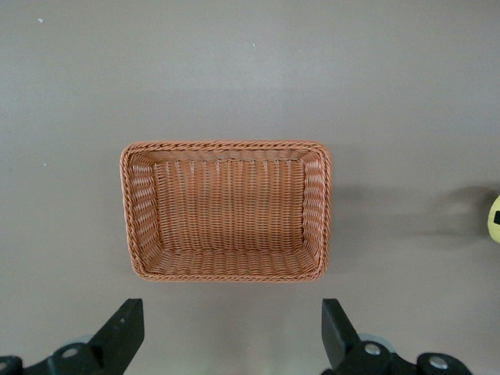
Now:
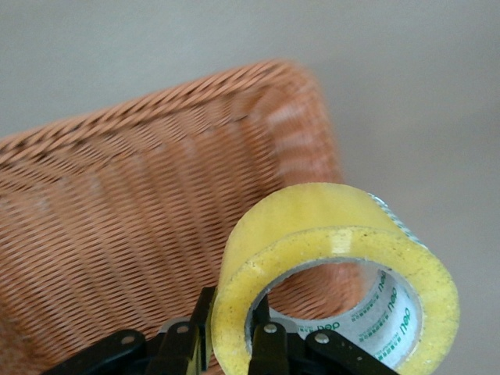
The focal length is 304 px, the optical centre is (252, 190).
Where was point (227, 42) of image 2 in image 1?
[300, 123]
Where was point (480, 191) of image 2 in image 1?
[421, 243]
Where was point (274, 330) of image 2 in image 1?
on the gripper
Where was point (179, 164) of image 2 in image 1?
[258, 172]
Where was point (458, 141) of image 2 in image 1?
[412, 209]
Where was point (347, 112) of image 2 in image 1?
[350, 173]
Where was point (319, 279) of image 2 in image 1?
[307, 254]
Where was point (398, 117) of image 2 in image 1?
[378, 185]
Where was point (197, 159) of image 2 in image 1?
[267, 172]
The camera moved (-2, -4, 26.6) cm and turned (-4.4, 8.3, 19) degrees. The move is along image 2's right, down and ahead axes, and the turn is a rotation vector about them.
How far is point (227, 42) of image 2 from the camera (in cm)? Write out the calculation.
Match in image 1: (300, 123)
Lens distortion: small
With the camera's turn undone = (300, 123) rotated by (4.4, -8.3, -19) degrees = (228, 94)
Shift in y = 94 - 42 = 52 px
Pixels from centre = 94 - 190 = -96 px
Depth = (focal length · move down - pixels from centre · move ahead) / shift = (304 · (-4) - (-96) · 26.6) / 52 = (-1216 - (-2553.6)) / 52 = 1337.6 / 52 = 25.7 cm
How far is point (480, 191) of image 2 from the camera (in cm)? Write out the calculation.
Match in image 1: (421, 243)
Lens distortion: small
With the camera's turn undone = (421, 243) rotated by (4.4, -8.3, -19) degrees = (371, 170)
Shift in x = 371 - 480 = -109 px
Pixels from centre = 371 - 252 = 119 px
Depth = (focal length · move right - pixels from centre · move ahead) / shift = (304 · (-2) - 119 · 26.6) / (-109) = (-608 - 3165.4) / (-109) = -3773.4 / (-109) = 34.6 cm
